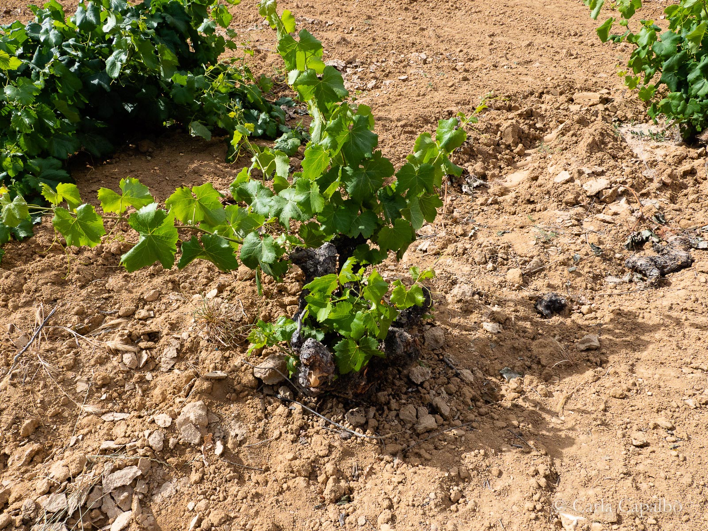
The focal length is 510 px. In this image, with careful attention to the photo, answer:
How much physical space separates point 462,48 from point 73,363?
471 centimetres

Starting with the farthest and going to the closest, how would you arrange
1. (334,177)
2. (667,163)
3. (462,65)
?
(462,65) > (667,163) > (334,177)

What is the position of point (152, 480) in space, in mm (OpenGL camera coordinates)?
(-808, -863, -2061)

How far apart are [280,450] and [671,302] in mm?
2177

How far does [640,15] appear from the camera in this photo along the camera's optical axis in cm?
590

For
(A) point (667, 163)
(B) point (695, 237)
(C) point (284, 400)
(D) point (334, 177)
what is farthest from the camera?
(A) point (667, 163)

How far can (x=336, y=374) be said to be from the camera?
225 cm

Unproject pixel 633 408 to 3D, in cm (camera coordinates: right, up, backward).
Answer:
(123, -63, -226)

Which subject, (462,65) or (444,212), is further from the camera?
(462,65)

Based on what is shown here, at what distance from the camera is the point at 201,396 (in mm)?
2295

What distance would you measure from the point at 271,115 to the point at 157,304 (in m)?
2.07

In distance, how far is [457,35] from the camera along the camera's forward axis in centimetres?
559

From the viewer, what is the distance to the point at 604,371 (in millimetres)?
2455

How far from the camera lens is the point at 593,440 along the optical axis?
2160 mm

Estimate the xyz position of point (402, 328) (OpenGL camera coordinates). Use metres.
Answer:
(0.23, -0.30, -2.44)

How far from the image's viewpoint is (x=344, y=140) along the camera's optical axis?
184 centimetres

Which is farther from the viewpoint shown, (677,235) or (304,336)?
(677,235)

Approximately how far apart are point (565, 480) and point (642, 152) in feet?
9.42

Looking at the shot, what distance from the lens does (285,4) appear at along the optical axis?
593cm

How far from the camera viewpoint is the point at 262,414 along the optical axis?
7.52ft

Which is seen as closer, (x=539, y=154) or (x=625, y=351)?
(x=625, y=351)

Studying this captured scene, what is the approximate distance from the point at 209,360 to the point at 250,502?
0.69 metres

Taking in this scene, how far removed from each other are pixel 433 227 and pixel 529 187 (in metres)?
0.84
